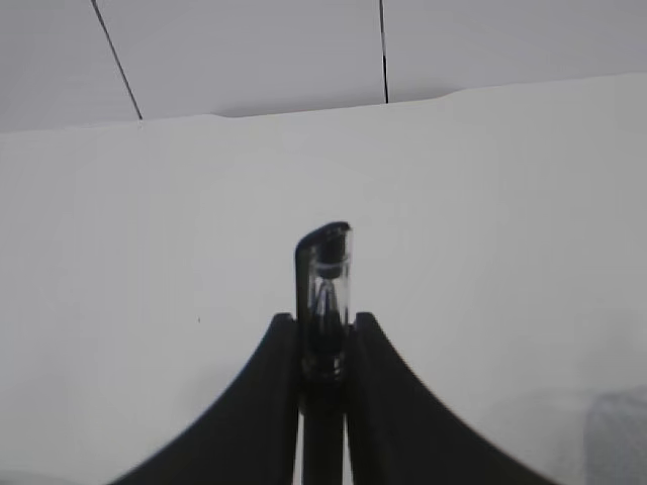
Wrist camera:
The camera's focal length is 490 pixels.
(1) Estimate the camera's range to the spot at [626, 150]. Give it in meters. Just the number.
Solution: 0.558
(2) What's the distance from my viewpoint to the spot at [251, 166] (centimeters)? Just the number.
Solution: 65.6
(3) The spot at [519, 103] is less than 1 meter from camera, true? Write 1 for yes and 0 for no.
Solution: 1
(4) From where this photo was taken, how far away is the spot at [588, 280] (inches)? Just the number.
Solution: 16.4
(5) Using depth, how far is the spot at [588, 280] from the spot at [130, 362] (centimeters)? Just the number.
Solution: 39.1
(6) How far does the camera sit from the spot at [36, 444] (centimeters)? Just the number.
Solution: 37.5
